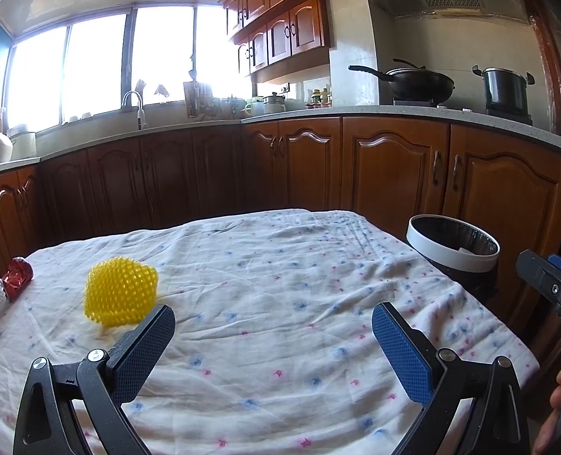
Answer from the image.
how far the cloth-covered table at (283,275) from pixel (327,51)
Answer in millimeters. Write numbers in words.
One thousand five hundred thirty-three millimetres.
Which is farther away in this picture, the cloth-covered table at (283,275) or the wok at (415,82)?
The wok.
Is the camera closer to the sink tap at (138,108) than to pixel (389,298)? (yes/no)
No.
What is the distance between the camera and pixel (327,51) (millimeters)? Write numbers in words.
One thousand two hundred twenty millimetres.
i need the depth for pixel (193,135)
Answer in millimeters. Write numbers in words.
One thousand four hundred thirty-four millimetres.
